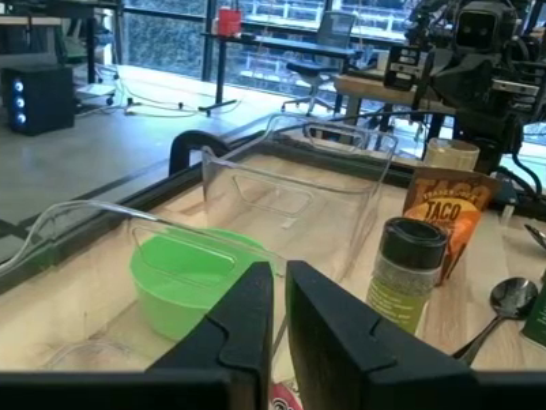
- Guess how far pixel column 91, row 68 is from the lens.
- Approximately 15.0 feet
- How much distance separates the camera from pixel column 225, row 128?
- Approximately 13.3 feet
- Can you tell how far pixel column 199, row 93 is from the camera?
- Approximately 16.3 feet
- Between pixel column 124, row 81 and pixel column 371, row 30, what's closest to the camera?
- Pixel column 371, row 30
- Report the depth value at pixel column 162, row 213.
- Approximately 1.7 feet
